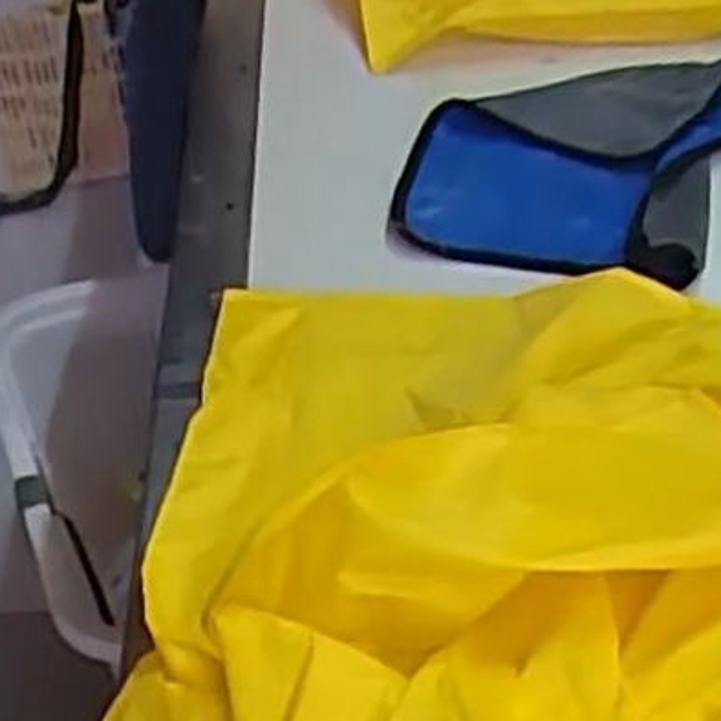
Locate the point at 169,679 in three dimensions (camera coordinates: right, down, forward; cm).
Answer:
(-8.9, 14.9, 62.5)

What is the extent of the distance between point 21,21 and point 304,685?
212.5 centimetres

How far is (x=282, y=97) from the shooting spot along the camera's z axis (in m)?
1.15

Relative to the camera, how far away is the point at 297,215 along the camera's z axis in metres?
1.05

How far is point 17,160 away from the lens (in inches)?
106.85

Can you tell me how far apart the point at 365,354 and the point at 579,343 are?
13.8 cm

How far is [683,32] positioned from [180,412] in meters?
0.64

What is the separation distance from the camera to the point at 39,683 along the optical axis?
1.69 meters

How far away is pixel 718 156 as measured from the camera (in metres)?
1.07

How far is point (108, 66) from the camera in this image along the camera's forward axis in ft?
8.78

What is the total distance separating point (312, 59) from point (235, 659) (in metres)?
0.73

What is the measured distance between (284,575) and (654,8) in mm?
801

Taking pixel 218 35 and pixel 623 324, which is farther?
pixel 218 35

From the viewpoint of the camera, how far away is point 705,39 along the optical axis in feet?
3.94

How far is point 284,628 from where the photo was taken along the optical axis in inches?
23.56

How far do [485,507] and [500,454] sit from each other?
1.79 inches

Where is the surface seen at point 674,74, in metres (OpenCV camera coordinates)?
(0.269, -0.243, 1.161)

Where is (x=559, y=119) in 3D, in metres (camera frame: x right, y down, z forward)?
(0.162, -0.192, 1.102)

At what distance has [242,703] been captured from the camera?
590 millimetres
